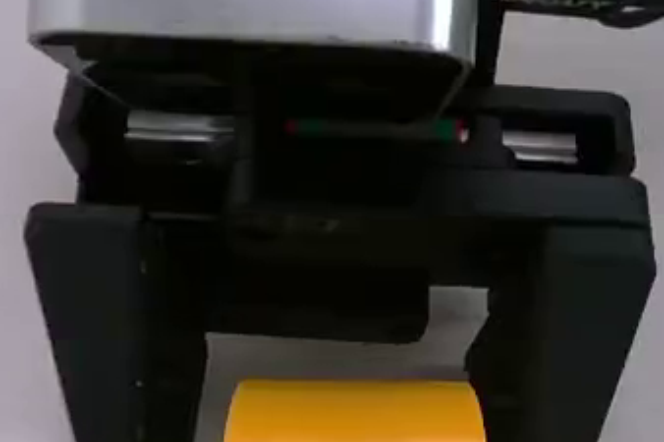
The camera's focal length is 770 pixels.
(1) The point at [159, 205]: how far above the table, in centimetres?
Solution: ~7.0 cm
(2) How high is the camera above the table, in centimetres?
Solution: ~15.5 cm
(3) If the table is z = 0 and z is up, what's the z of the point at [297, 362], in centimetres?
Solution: ~0.0 cm
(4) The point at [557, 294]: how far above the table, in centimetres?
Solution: ~6.8 cm
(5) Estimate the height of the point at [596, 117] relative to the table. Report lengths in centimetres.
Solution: ~7.7 cm
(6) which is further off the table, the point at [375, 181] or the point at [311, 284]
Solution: the point at [375, 181]
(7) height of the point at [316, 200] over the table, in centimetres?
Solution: ~7.7 cm
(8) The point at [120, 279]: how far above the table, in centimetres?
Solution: ~6.9 cm
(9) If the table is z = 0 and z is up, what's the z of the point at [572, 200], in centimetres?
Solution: ~7.6 cm
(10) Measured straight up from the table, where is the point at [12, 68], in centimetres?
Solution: ~0.0 cm
